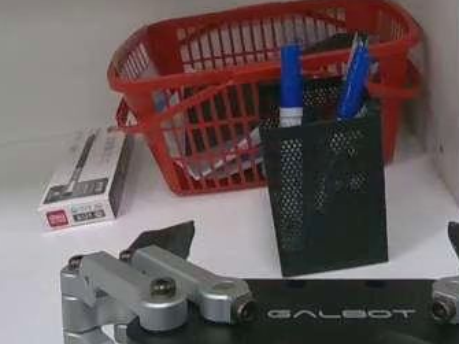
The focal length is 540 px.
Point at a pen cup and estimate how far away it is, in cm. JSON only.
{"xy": [325, 166], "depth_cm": 32.1}
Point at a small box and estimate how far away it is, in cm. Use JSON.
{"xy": [85, 191], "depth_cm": 44.1}
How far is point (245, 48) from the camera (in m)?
0.56
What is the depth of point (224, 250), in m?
0.39
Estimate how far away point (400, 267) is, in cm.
34.9
